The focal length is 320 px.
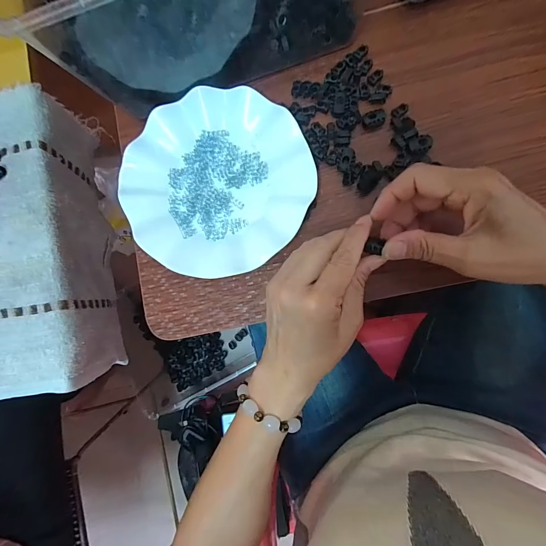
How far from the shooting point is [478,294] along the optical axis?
1.356ft

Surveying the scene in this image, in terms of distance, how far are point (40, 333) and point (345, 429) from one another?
376 millimetres

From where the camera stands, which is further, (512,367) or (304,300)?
(512,367)

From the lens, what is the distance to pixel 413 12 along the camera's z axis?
313mm

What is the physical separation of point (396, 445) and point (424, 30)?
412mm

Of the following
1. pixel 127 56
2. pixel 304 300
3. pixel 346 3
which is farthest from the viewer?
pixel 346 3

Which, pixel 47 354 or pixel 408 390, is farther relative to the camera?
pixel 408 390

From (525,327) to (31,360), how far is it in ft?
1.94

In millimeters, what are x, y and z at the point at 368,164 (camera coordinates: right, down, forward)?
(92, -105, 307)

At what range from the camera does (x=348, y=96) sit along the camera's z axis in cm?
31.2

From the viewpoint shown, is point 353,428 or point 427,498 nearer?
point 427,498

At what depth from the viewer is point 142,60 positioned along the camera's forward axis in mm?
281

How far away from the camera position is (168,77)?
299 mm

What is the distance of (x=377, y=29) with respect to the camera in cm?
31.5

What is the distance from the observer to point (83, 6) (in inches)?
7.85

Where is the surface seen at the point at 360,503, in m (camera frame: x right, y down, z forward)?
(0.066, 0.174, 0.240)

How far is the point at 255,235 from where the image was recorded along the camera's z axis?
0.31 meters

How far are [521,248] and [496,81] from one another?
205 millimetres

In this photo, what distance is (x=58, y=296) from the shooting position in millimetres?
369

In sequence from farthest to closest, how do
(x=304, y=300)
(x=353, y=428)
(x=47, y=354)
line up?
(x=353, y=428) > (x=47, y=354) > (x=304, y=300)

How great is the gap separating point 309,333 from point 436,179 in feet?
0.44

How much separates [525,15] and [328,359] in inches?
14.90

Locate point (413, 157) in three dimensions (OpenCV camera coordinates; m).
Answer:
(0.133, -0.109, 0.300)
